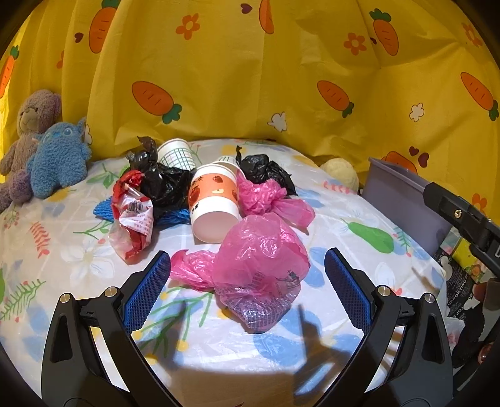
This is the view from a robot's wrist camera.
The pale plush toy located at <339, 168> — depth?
Its depth is about 0.491 m.

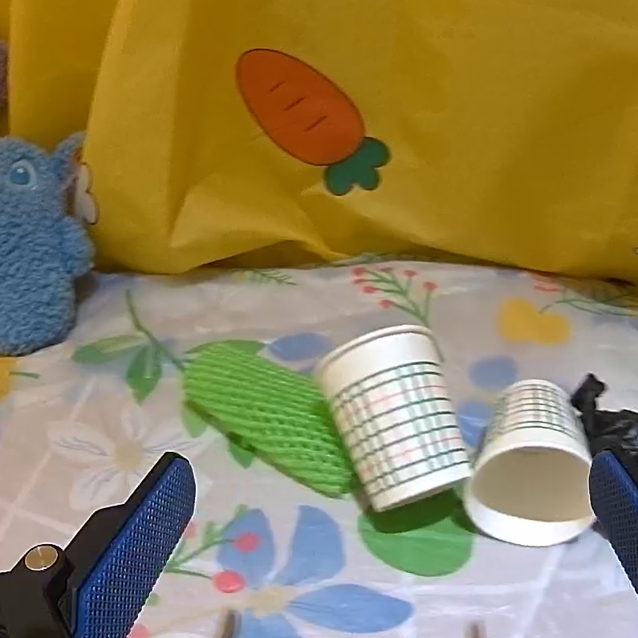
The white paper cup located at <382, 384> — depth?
Its depth is about 0.223 m.

